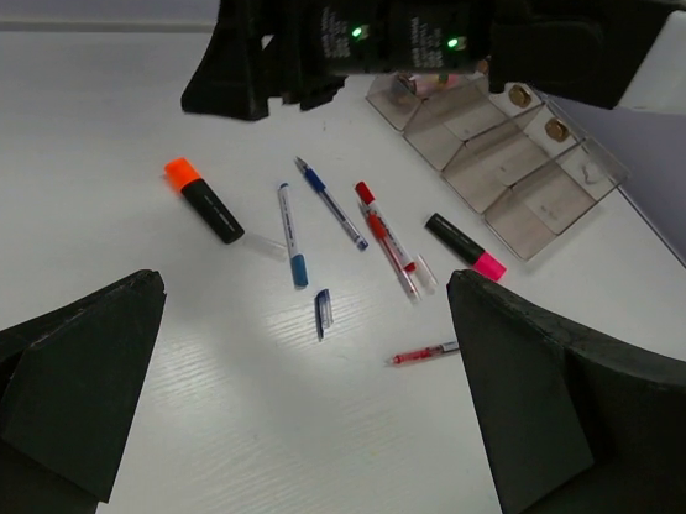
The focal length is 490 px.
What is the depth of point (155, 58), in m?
0.585
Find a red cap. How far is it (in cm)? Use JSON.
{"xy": [365, 194], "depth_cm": 56.0}
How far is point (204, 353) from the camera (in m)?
0.400
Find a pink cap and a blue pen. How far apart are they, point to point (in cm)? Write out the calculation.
Pink cap: at (486, 261), depth ≈ 55.1 cm
Blue pen: at (315, 182), depth ≈ 54.5 cm
Offset in the image plane ≈ 21.4 cm
Depth offset = 55.1 - 54.5 = 0.6 cm
Straight-line distance = sqrt(offset in the image plane^2 + depth offset^2) = sqrt(21.4^2 + 0.6^2) = 21.4 cm
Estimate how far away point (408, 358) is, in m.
0.455
